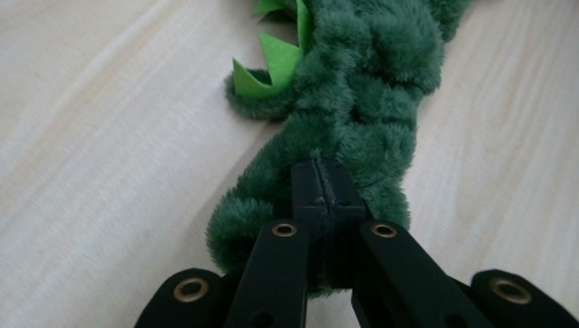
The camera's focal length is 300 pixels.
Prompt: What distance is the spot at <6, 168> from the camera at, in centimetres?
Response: around 10.1 centimetres

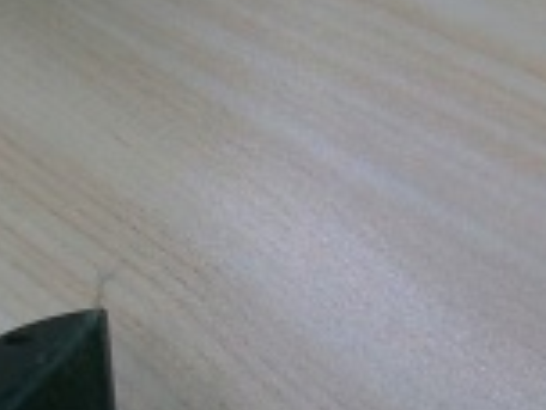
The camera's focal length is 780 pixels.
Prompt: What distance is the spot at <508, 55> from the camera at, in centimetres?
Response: around 13.2 centimetres

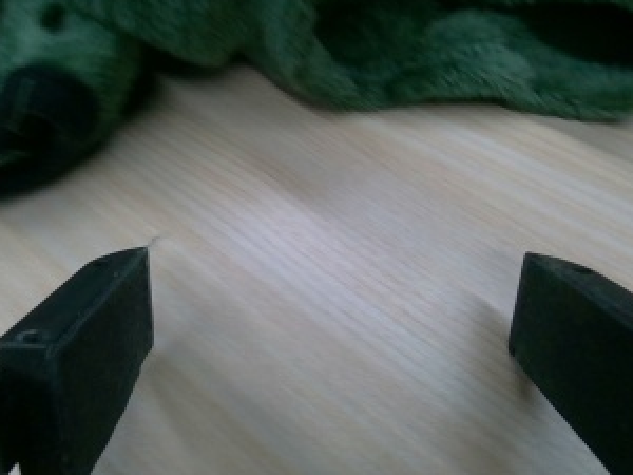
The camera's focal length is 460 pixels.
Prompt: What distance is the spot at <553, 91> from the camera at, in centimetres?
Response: around 13.5 centimetres

